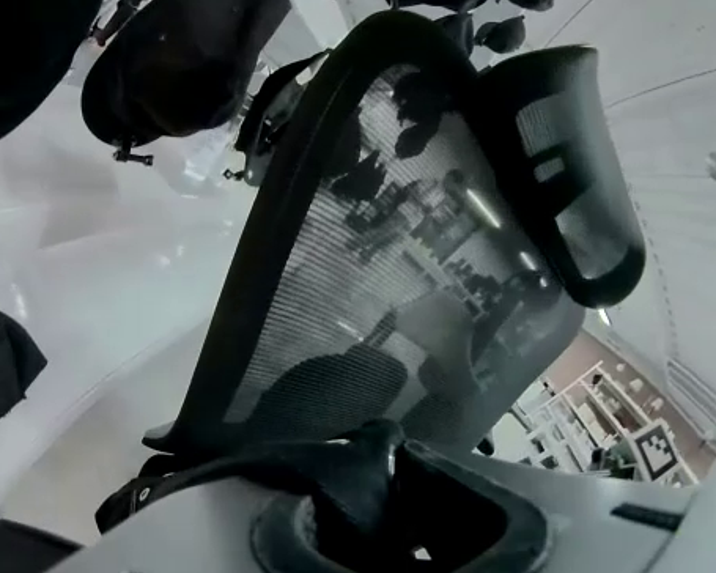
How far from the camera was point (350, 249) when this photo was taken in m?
0.20

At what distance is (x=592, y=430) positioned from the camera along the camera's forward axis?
234.0 centimetres

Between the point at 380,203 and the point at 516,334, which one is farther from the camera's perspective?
the point at 516,334

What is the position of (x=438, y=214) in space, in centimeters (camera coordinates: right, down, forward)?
(7.3, -6.9, 21.3)

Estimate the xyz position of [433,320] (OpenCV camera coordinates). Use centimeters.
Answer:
(8.0, 3.5, 24.0)

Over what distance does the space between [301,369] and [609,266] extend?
0.42 meters

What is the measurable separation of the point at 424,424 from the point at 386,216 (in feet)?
0.87

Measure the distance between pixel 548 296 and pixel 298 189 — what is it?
14.08 inches

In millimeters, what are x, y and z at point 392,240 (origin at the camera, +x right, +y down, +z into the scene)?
(30, -41, 208)

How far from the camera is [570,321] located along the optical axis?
32.4 cm

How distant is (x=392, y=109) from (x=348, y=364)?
0.728ft

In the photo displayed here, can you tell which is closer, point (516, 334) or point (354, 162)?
point (354, 162)

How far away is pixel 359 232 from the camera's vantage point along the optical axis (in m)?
0.20

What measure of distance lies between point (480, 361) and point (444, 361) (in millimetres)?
66

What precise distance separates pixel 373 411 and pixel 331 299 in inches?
5.52

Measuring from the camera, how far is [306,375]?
20.9cm

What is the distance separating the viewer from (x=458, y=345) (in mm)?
261

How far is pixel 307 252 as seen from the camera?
0.612 feet

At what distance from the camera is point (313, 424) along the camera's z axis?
220 mm

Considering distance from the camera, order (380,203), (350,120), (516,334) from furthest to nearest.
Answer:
(516,334)
(380,203)
(350,120)

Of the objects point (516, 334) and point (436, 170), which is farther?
point (516, 334)

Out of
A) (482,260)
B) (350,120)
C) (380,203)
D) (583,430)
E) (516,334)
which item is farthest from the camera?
(583,430)

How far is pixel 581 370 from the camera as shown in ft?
10.67
